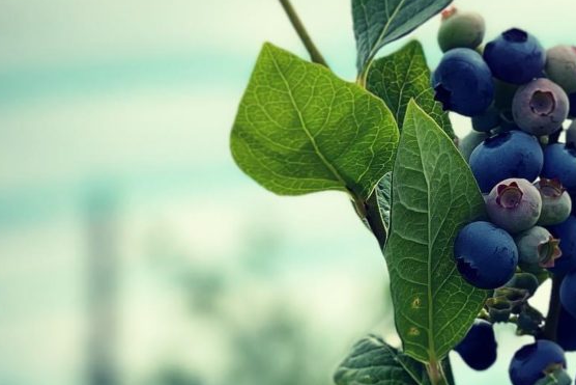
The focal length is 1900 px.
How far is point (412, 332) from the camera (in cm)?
34.8
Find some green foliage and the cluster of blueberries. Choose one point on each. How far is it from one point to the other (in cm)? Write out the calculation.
Green foliage: pixel (430, 239), depth ~ 34.1 cm
Cluster of blueberries: pixel (550, 236), depth ~ 35.3 cm
Offset in the image plane ~ 2.2 cm
Depth offset = 35.3 - 34.1 = 1.2 cm
Straight-line distance = sqrt(offset in the image plane**2 + depth offset**2) = sqrt(2.2**2 + 1.2**2) = 2.5 cm
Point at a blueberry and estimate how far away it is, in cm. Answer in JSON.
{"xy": [507, 159], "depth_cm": 35.2}
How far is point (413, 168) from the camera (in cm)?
33.4
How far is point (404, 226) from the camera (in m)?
0.339
